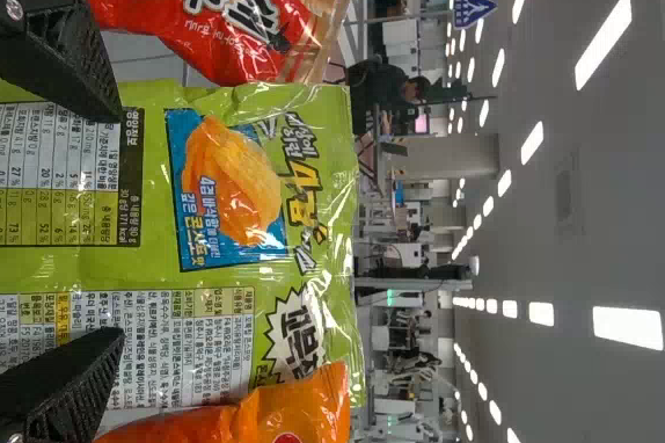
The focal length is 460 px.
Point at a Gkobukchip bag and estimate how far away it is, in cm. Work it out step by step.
Position in the image: (187, 225)
Opposite edges: (144, 82), (144, 406)
Apparent size = 406 − 82 = 324 px
True size ≈ 13.8 cm
Depth = focal length × true size / apparent size = 460 × 13.8 / 324 = 19.6 cm
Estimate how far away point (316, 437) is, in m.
0.188
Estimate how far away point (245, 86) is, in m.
0.214
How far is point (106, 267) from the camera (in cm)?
18.0
